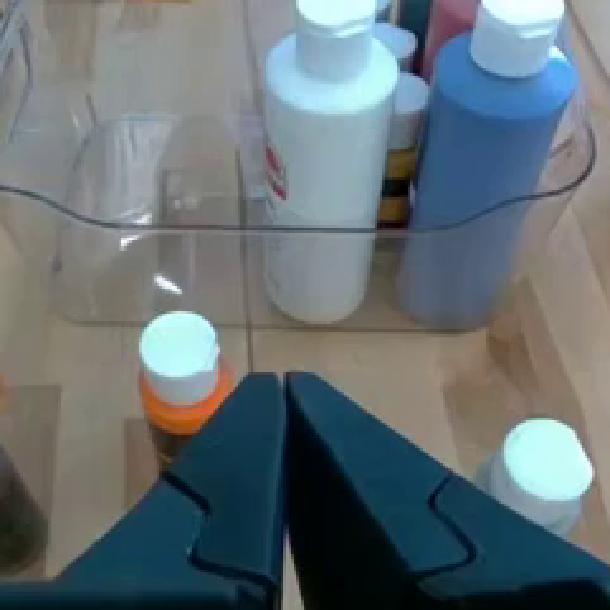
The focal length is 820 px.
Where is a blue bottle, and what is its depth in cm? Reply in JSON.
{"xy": [507, 79], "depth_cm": 27.9}
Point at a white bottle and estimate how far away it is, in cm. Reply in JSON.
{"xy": [535, 474], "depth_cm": 24.4}
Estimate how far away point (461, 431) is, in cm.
36.1
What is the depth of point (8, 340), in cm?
40.2
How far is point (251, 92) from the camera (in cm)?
50.1
